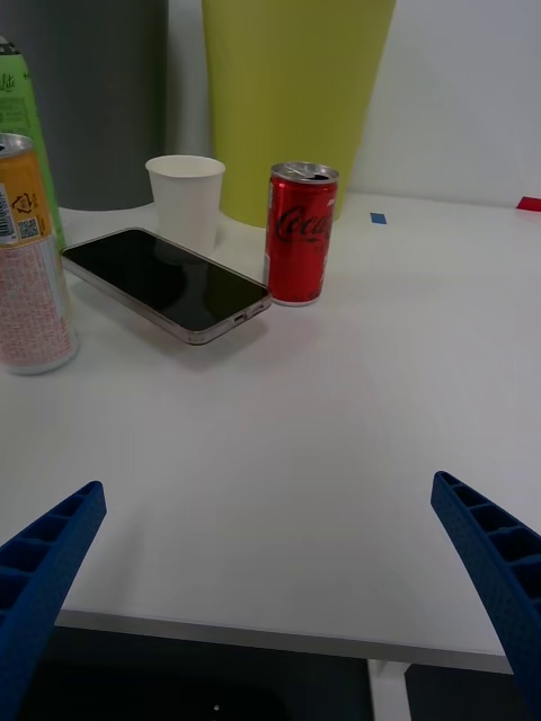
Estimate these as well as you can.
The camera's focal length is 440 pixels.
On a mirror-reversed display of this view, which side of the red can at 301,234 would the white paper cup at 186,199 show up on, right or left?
right
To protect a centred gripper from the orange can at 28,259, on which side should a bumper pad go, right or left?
left
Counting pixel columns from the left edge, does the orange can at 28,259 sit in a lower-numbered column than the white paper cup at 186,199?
yes
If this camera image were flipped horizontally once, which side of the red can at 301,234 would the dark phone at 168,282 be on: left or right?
right
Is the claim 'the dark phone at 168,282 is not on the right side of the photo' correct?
yes
